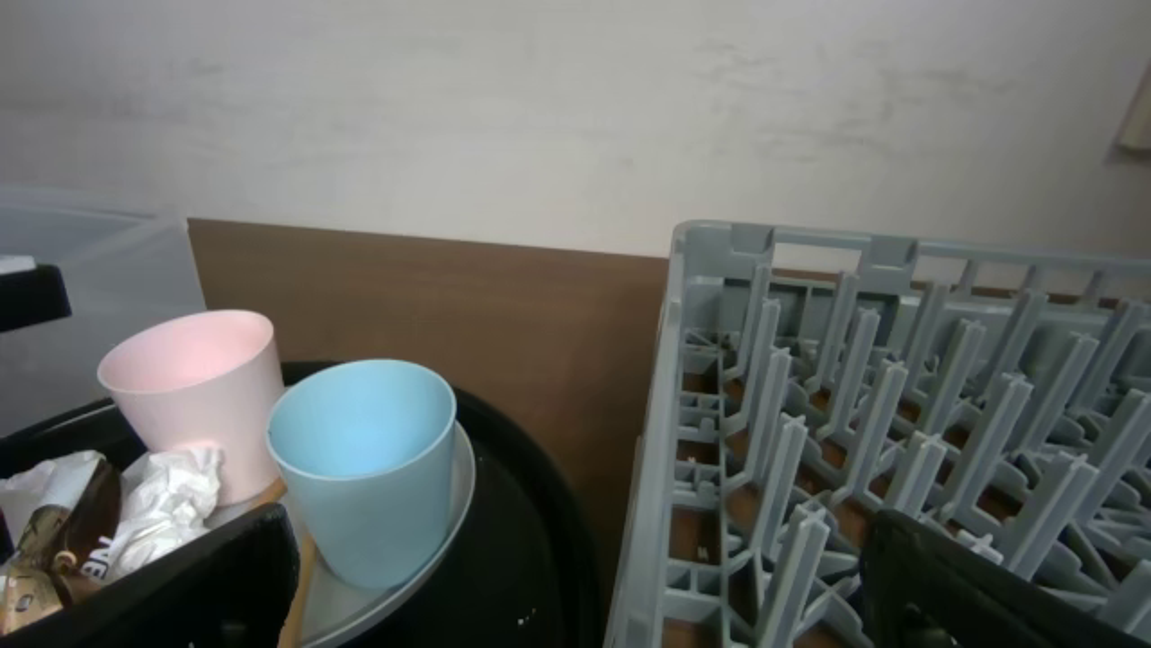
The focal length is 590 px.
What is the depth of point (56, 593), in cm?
19.9
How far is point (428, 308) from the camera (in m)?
0.523
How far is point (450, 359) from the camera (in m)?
0.452
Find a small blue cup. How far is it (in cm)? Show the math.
Pixel: (362, 425)
Endpoints: (350, 582), (366, 360)
Span in the image = √((366 − 350)² + (582 − 360)²) = 223 px
Physical span ≈ 9.7 cm
Depth = focal length × physical span ÷ span in the image = 590 × 9.7 ÷ 223 = 25.7 cm
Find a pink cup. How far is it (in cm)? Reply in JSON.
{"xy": [189, 395], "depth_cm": 26.1}
